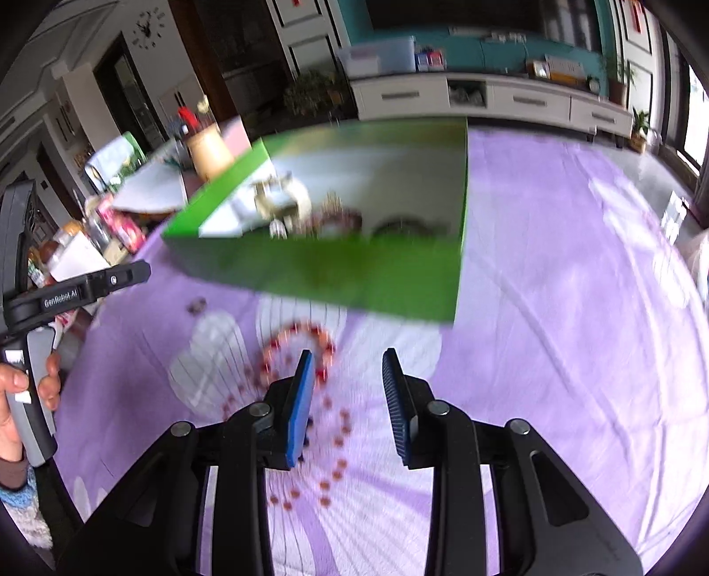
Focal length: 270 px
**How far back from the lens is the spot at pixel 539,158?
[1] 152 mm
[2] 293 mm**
2

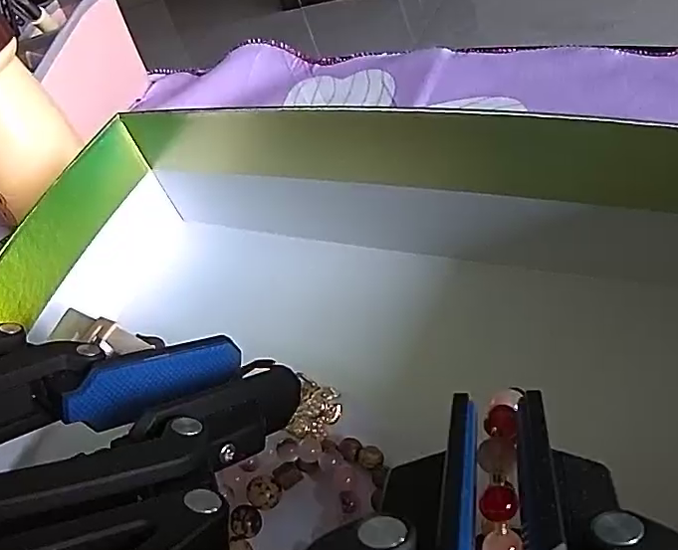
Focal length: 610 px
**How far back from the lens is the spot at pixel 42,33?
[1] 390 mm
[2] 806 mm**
1

